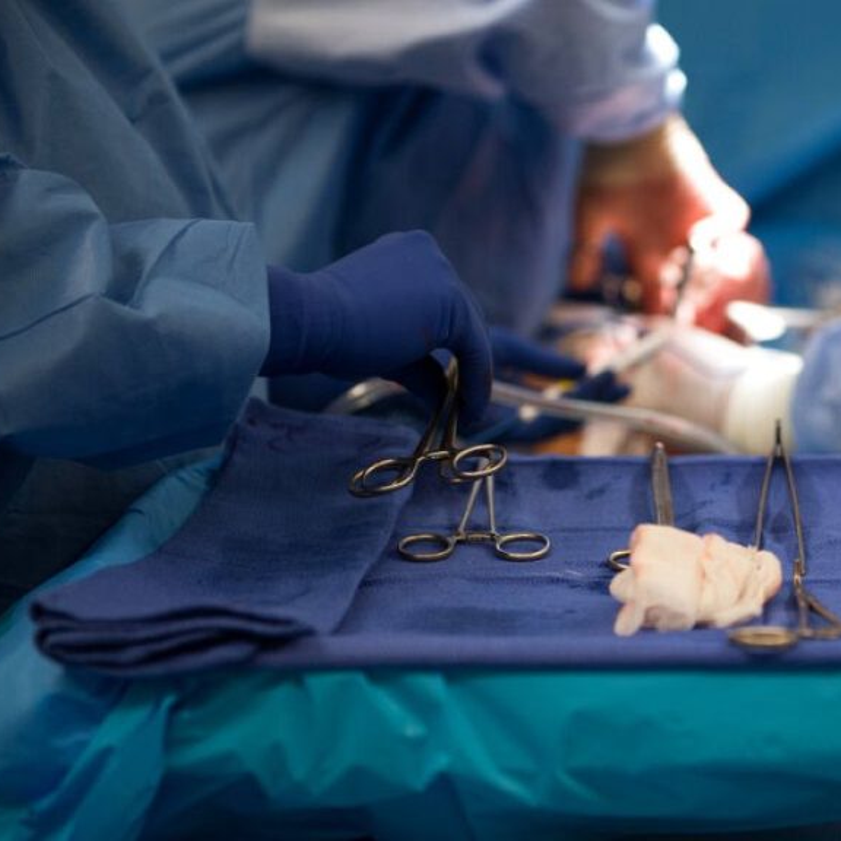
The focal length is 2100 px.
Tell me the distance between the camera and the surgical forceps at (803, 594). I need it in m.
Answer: 0.991m
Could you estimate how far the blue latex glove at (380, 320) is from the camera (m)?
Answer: 1.083m
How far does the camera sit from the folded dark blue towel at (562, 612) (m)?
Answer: 0.988m
